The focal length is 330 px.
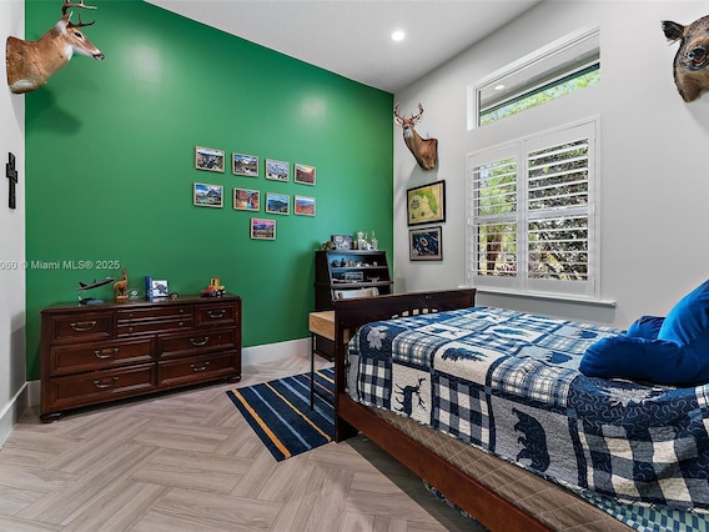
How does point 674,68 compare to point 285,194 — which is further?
point 285,194

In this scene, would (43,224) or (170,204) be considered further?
(170,204)

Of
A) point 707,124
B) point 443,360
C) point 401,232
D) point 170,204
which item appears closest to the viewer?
point 443,360

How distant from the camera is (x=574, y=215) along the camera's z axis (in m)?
2.89

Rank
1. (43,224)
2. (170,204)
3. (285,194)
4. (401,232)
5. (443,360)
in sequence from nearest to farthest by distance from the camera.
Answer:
(443,360)
(43,224)
(170,204)
(285,194)
(401,232)

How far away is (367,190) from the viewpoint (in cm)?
464

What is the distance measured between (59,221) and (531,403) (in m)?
3.58

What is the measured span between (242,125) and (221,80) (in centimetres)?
48

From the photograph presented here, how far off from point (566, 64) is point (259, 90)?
3.12 meters

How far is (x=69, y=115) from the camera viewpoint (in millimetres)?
2832

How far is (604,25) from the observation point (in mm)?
2676

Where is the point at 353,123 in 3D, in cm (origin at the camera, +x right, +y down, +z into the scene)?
(-1, -193, 450)

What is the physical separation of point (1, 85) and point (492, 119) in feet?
13.5

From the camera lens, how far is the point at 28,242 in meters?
2.70

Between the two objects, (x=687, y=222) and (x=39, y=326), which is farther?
(x=39, y=326)

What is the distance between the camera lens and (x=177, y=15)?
331 centimetres

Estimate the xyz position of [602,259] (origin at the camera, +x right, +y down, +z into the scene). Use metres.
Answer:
(2.04, -0.06, 2.72)

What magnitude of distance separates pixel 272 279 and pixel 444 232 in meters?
2.15

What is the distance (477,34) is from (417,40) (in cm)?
63

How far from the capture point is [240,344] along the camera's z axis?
10.4 ft

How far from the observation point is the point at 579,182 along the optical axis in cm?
283

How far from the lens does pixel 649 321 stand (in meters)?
1.60

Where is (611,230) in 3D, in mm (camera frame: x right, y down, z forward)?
(2072, -287, 2662)
